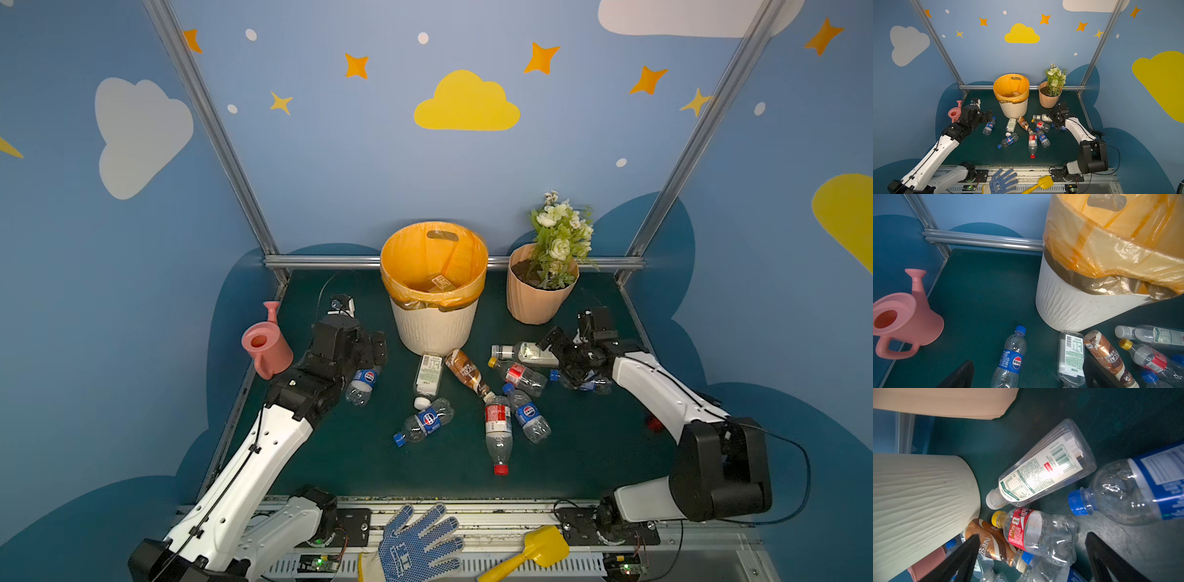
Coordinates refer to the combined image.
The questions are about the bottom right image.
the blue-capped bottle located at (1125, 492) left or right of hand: right
